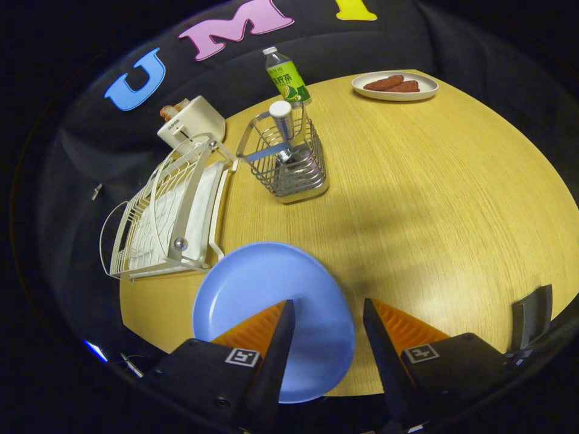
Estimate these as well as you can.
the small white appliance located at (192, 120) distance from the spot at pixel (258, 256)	407 millimetres
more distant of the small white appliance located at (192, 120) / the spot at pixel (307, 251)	the small white appliance located at (192, 120)
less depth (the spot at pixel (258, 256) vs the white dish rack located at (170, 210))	the spot at pixel (258, 256)
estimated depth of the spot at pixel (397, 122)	243 millimetres
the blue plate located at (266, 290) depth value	193 millimetres
